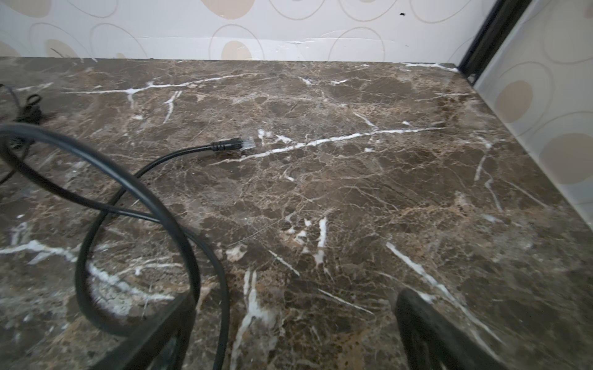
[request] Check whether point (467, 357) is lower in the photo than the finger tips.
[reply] Yes.
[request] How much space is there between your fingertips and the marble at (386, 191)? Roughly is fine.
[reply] About 14 centimetres.
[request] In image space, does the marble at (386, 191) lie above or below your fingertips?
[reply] Above.
